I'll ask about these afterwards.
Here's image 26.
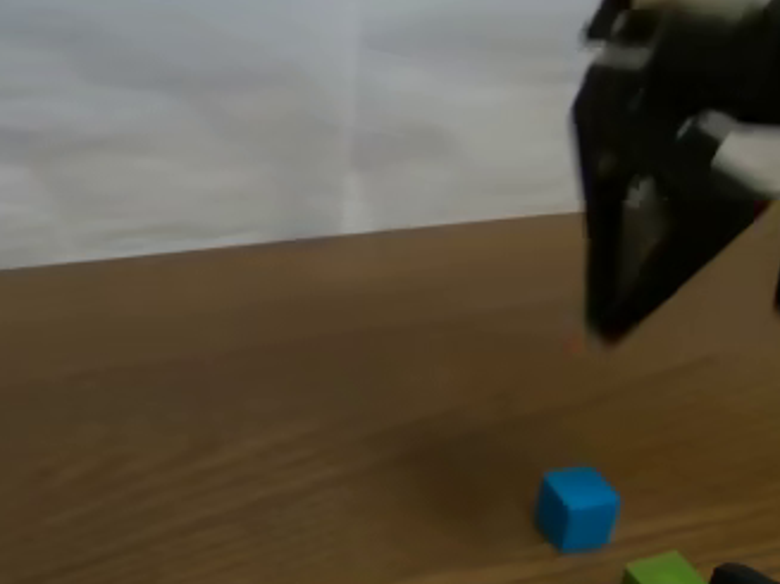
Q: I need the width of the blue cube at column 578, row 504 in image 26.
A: 3.5 centimeters
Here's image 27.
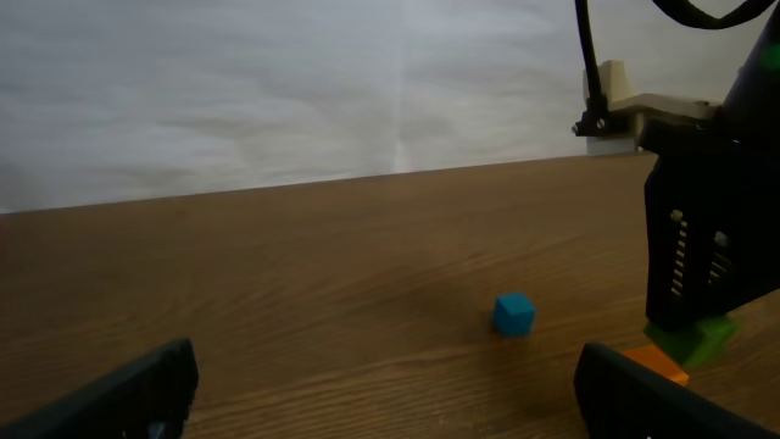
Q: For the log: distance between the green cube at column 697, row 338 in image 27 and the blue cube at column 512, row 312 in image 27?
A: 16.1 centimeters
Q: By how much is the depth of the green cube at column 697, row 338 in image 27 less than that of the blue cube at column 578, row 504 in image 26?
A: 15.6 centimeters
